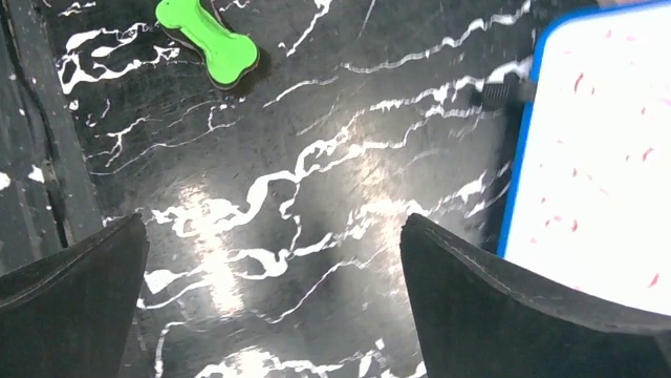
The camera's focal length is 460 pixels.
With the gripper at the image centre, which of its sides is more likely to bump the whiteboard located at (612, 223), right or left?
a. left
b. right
b
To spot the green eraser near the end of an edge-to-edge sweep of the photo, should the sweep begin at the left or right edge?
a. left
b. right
b
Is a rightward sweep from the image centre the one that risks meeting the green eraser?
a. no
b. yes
a
